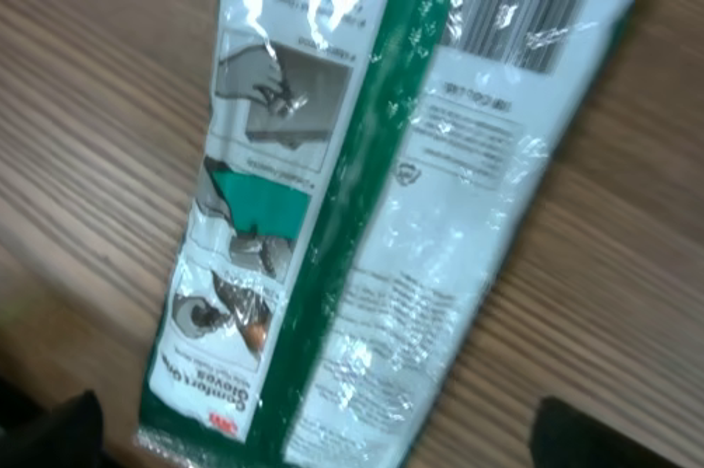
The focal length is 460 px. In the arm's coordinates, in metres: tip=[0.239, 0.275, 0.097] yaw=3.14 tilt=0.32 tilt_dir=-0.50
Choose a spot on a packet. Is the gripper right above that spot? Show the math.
Packet: pixel (372, 170)
Going straight down, the gripper lands at: (383, 276)
Error right in the image ≈ -0.006 m
Error up in the image ≈ 0.042 m
Image right, in the arm's axes = (cos(yaw), sin(yaw)) = (cos(3.14), sin(3.14)) = (-1.000, 0.002)
Image up, in the arm's axes = (-sin(yaw), cos(yaw)) = (-0.002, -1.000)
Move = error right · image right + error up · image up = -0.006 · (-1.000, 0.002) + 0.042 · (-0.002, -1.000) = (0.006, -0.042) m
Goal = tip + move = (0.239, 0.275) + (0.006, -0.042) = (0.245, 0.233) m
Distance to move = √(0.006² + (-0.042)²) = 0.042 m
Lined up (within 0.02 m)? 0.042 ≥ 0.02, so no
